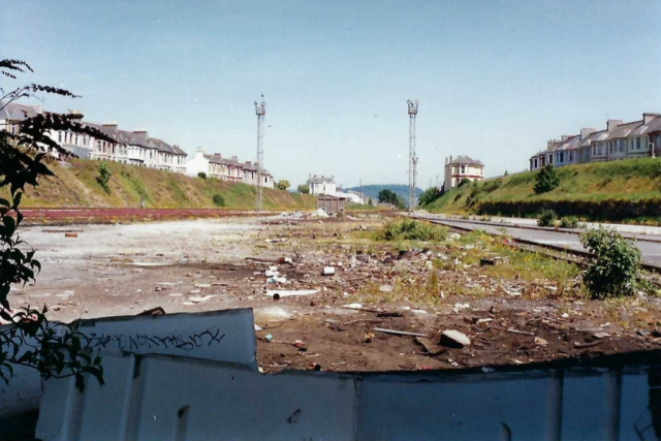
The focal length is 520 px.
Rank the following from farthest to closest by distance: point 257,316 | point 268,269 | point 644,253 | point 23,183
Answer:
1. point 644,253
2. point 268,269
3. point 257,316
4. point 23,183

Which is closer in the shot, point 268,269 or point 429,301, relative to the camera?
point 429,301

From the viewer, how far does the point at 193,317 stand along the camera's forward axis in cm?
340

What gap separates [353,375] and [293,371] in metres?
0.33

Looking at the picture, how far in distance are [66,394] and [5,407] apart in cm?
65

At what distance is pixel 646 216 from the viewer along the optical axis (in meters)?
37.5

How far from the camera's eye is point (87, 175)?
5906 centimetres

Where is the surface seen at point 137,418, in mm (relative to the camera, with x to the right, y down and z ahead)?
(-1058, 1089, 2863)

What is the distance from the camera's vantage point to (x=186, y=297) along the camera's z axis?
8.27 m

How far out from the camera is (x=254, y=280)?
33.4 ft

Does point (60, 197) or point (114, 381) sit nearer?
point (114, 381)

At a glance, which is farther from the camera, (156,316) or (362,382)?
(156,316)

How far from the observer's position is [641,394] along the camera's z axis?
2.65 metres

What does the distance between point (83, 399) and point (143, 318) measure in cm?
58

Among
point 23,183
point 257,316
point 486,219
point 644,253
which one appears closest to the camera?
point 23,183

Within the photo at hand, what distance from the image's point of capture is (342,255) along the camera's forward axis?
1544 cm

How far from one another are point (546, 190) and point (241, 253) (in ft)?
174

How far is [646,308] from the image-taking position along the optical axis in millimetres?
7672

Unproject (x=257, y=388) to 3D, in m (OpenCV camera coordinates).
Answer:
(-0.39, 0.90, 2.80)

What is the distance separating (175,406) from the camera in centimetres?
285

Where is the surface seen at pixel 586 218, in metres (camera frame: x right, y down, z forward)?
(21.08, -0.17, 43.00)

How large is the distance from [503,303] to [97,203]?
5406 cm

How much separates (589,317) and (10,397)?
265 inches
